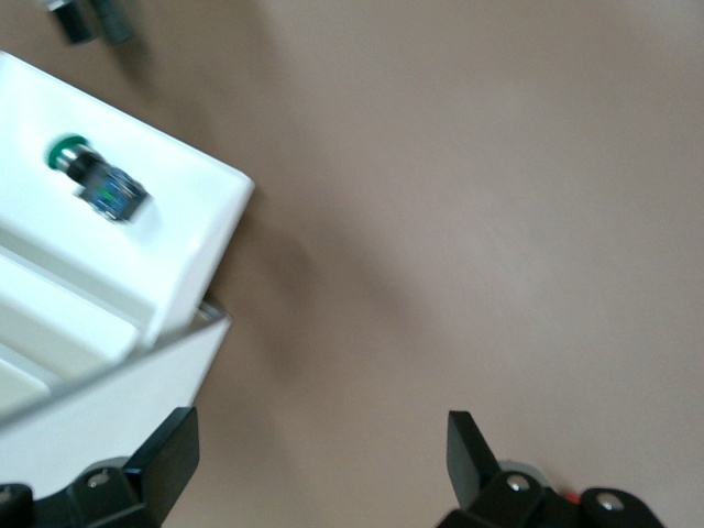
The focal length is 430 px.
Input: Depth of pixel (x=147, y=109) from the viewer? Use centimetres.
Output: 45.6cm.
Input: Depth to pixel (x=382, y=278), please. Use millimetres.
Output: 435mm.
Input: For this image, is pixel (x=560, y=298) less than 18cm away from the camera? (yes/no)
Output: No.
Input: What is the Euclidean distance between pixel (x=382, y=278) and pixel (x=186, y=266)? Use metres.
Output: 0.187m.
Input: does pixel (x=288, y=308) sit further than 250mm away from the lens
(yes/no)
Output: Yes.
